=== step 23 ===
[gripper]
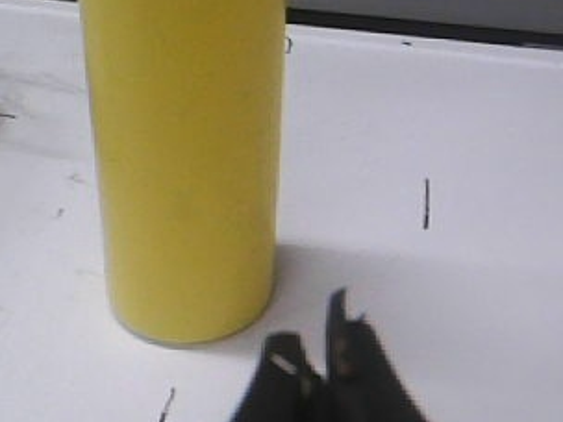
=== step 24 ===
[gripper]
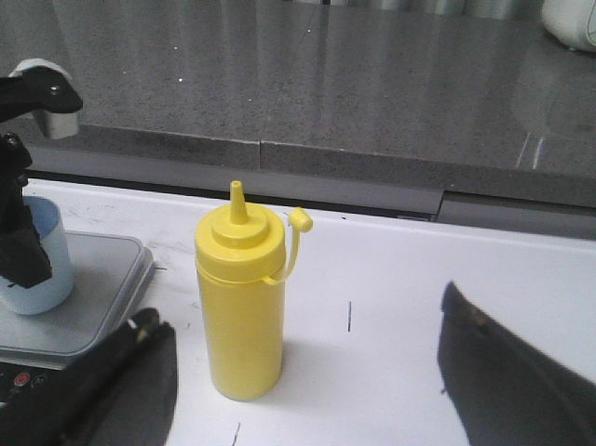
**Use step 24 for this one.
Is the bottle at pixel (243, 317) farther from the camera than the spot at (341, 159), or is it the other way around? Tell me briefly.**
The spot at (341, 159) is further.

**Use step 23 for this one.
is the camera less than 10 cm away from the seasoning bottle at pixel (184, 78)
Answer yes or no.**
no

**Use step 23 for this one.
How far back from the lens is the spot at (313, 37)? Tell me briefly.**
Maybe 52.6 cm.

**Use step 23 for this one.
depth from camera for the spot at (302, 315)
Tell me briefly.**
Somewhere near 34.2 cm.

